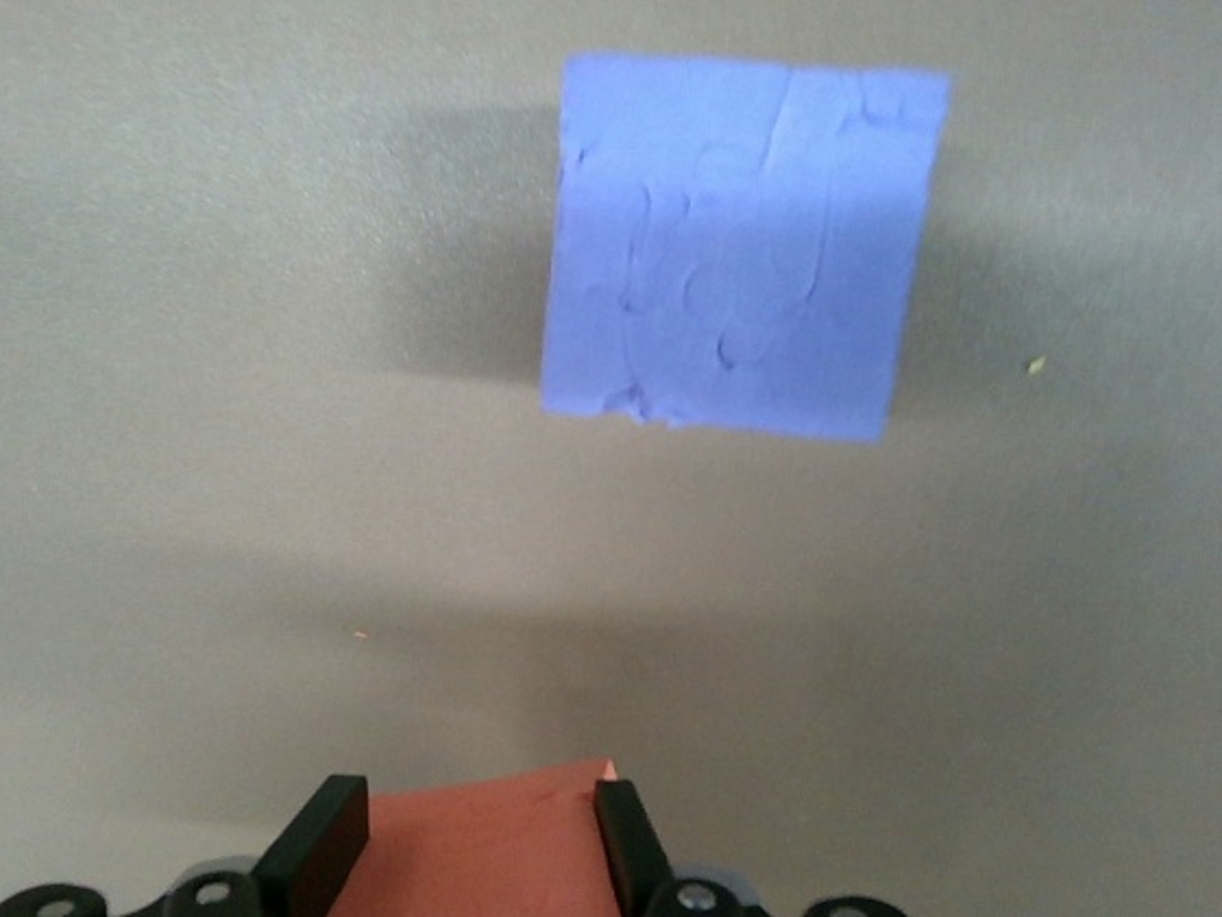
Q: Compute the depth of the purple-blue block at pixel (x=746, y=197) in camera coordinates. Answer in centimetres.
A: Approximately 13.8 cm.
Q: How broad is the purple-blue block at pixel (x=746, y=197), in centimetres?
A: Approximately 6.0 cm.
